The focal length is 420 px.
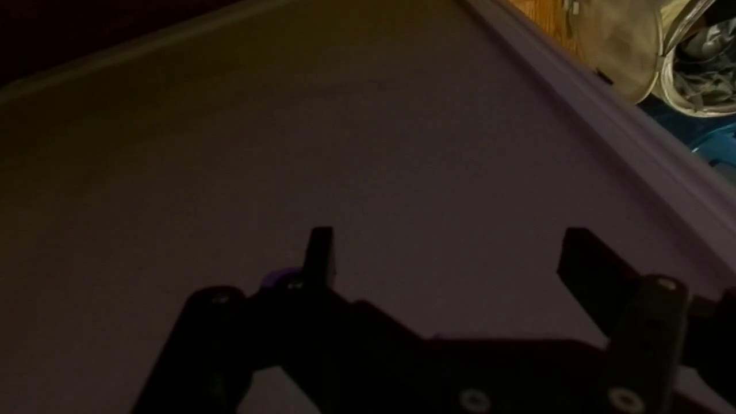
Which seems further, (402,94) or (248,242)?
(402,94)

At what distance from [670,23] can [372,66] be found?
2.650 ft

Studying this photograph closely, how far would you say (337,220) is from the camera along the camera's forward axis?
1.559 feet

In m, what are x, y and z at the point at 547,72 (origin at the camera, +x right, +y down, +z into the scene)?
(0.233, -0.180, 0.558)

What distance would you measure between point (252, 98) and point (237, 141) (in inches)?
5.72

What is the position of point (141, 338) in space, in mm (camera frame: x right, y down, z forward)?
(-230, 131, 425)

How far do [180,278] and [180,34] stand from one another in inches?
39.32

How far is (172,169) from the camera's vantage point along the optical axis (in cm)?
66.7

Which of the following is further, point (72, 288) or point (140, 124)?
point (140, 124)

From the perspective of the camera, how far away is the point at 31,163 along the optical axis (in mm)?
834

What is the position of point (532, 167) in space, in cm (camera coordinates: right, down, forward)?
(17.5, -4.5, 45.8)

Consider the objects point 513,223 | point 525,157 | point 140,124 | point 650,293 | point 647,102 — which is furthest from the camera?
point 647,102

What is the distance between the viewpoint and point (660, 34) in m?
1.045

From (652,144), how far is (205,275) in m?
0.486

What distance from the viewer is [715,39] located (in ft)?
3.594

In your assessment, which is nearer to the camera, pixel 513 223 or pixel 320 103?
pixel 513 223

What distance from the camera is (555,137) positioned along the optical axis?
1.581ft

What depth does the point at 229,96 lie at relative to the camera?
816 millimetres

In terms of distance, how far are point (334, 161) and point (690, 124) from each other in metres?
1.365

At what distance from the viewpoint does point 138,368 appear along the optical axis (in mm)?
397

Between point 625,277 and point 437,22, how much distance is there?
77.7 centimetres

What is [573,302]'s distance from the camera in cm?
33.8

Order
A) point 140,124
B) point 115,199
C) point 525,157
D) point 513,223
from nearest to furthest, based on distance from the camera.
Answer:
1. point 513,223
2. point 525,157
3. point 115,199
4. point 140,124
